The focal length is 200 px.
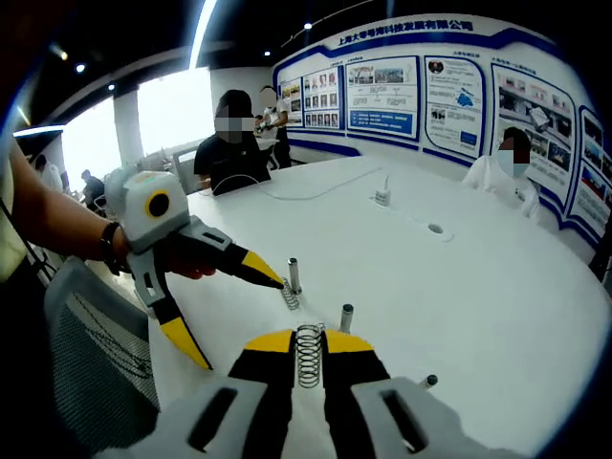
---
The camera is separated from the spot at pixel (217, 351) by 0.200 meters.
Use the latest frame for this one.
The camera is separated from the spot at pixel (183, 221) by 0.188 meters.
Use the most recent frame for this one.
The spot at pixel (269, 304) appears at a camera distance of 0.266 meters.
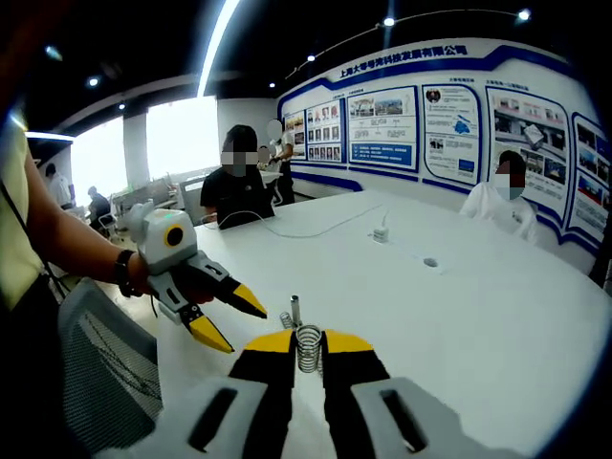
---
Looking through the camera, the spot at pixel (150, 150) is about 3.045 meters away.
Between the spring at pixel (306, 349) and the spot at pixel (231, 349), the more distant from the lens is the spot at pixel (231, 349).
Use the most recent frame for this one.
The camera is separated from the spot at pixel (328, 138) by 3.156 meters.
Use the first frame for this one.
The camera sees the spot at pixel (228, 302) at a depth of 0.268 meters.
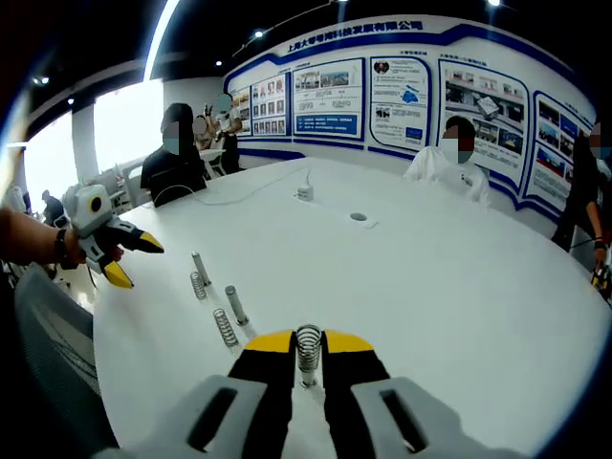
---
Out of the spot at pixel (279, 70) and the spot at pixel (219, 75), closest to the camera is the spot at pixel (279, 70).
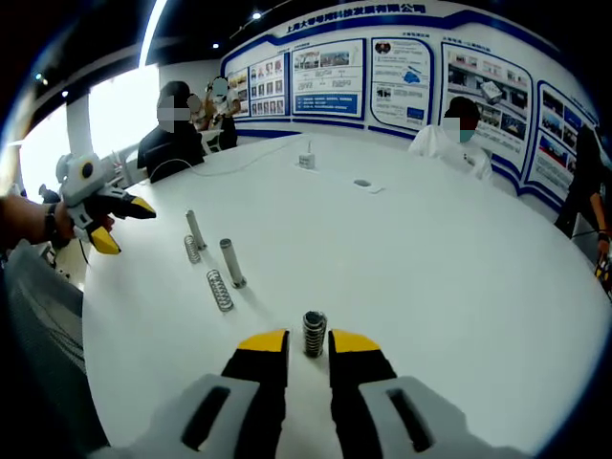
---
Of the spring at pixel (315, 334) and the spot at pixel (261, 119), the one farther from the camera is the spot at pixel (261, 119).
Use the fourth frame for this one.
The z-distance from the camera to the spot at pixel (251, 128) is 3.494 meters.
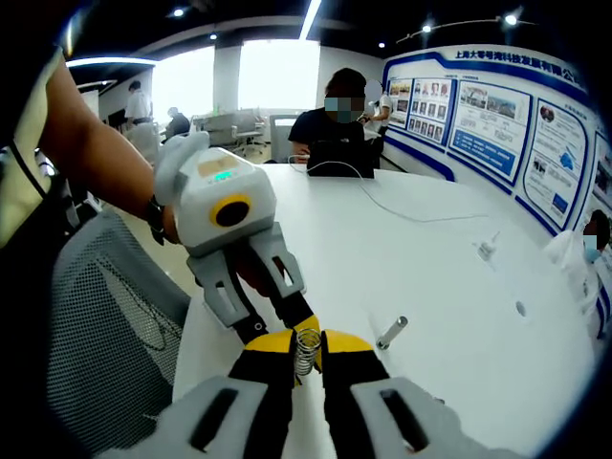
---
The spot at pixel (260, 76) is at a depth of 3.182 meters.
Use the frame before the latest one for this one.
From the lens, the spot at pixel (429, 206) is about 0.366 meters away.
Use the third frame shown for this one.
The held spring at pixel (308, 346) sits 0.109 meters from the camera.
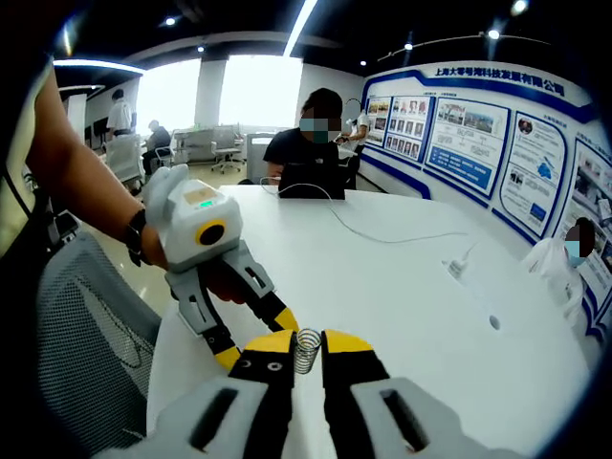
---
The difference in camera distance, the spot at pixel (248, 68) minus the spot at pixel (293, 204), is 2.443 meters.
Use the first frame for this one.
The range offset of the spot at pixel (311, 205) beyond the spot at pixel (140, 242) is 0.392 meters.
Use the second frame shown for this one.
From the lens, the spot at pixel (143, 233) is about 0.172 meters away.
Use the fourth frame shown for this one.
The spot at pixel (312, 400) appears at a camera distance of 0.114 meters.
